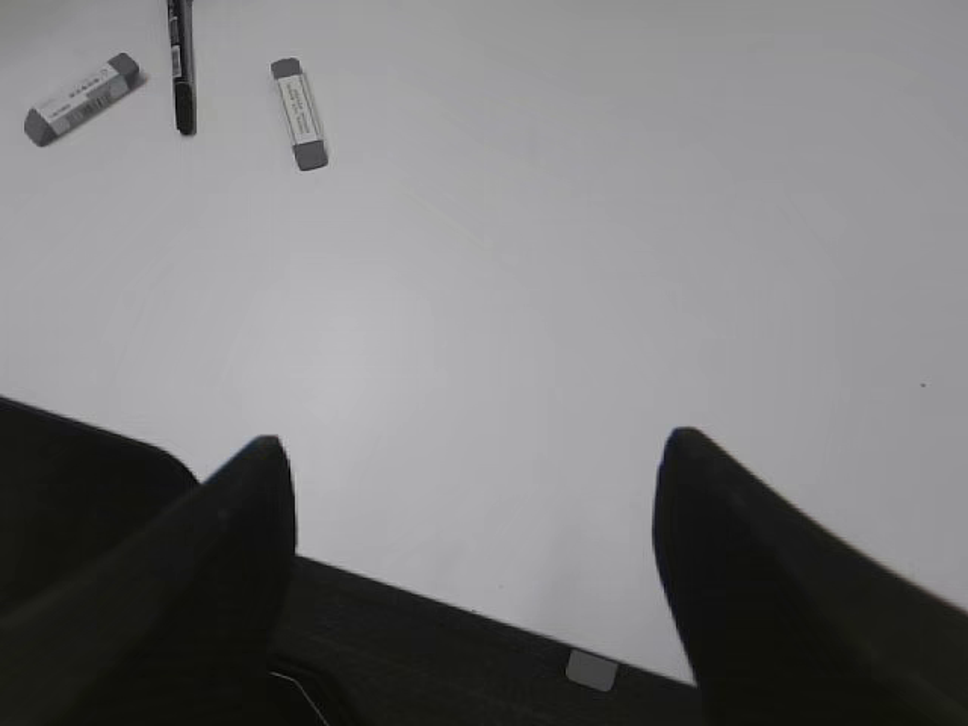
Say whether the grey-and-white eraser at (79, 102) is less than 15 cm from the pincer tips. No
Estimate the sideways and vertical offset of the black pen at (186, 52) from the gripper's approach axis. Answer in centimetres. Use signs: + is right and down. -15.0, -4.5
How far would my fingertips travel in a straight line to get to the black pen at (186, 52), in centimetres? 36.8
